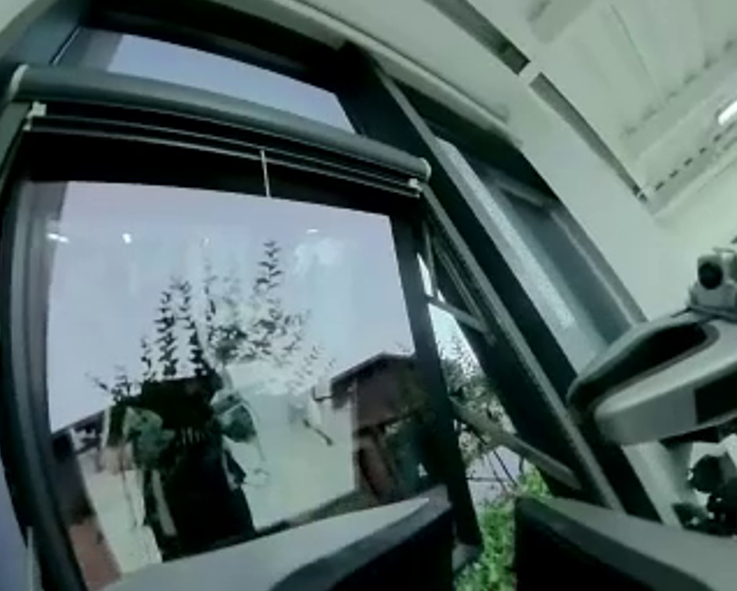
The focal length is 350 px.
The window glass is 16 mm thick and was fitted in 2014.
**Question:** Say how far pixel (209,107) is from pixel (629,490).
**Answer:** 85.2 centimetres

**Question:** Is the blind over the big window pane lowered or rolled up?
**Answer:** Rolled up

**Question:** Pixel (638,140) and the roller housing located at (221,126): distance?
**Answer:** 305.8 centimetres

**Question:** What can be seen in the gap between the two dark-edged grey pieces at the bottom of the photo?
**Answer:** Green leafy plants

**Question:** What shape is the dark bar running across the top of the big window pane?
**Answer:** It is long and rounded, like a tube.

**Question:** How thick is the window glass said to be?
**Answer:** The window glass is 16 mm thick.

